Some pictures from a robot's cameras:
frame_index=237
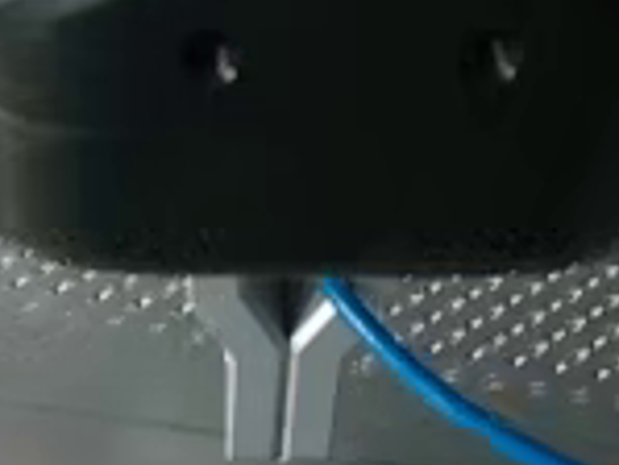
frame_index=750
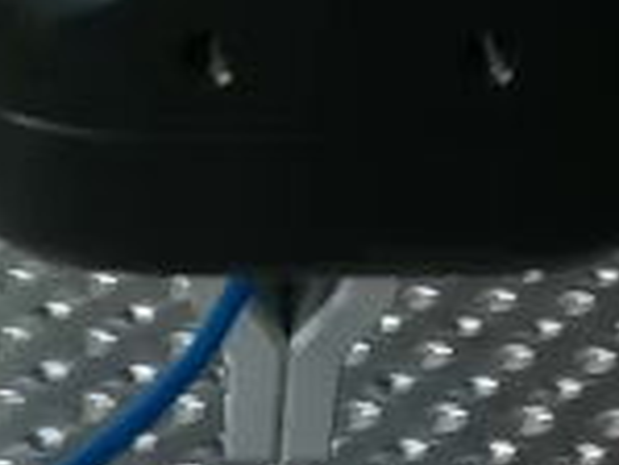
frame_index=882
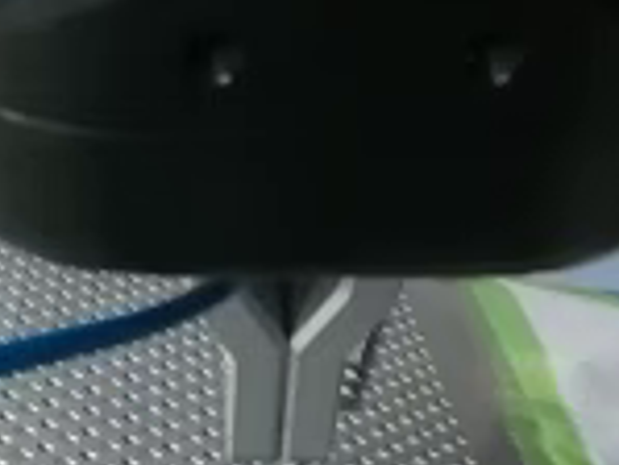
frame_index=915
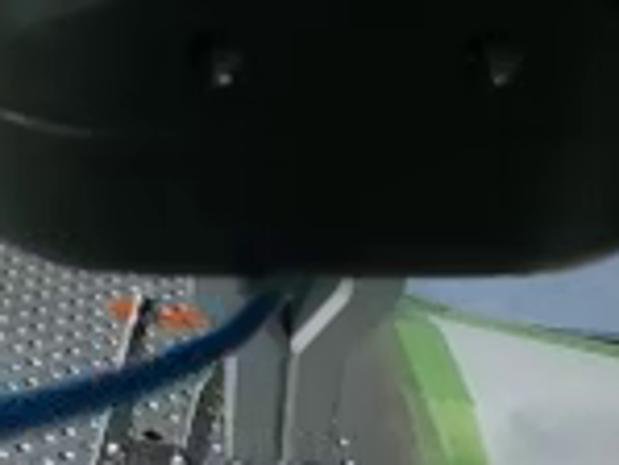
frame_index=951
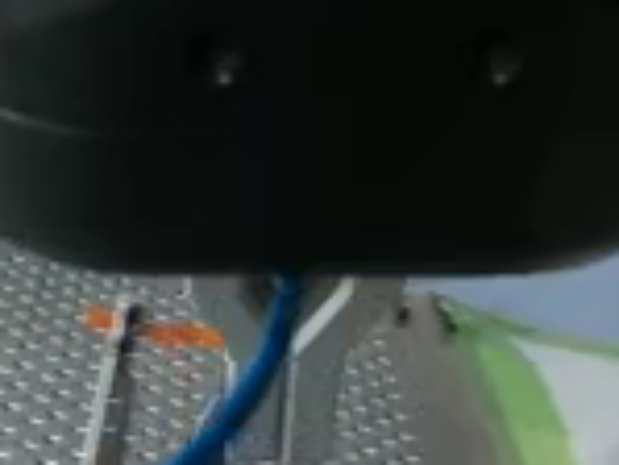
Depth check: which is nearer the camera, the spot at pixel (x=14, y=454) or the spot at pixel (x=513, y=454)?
The spot at pixel (x=14, y=454)
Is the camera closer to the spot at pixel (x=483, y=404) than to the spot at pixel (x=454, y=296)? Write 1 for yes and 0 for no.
1
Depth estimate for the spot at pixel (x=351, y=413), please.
~0.603 meters
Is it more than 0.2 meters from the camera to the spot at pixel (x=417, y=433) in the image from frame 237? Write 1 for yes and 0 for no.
1
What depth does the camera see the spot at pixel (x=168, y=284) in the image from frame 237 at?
~0.606 meters
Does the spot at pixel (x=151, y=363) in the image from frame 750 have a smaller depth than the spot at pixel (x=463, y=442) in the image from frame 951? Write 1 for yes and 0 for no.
1
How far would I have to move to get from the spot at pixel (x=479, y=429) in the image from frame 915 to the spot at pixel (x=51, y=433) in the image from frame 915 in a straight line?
~0.251 meters
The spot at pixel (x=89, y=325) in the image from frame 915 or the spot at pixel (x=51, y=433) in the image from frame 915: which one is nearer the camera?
The spot at pixel (x=51, y=433) in the image from frame 915
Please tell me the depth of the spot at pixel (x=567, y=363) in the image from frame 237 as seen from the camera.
~0.612 meters
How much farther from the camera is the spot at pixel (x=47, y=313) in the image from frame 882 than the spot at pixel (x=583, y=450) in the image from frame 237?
0.108 meters
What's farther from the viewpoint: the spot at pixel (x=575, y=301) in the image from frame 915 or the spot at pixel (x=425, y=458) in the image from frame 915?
The spot at pixel (x=575, y=301) in the image from frame 915
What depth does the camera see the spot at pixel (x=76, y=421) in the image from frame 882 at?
~0.590 meters
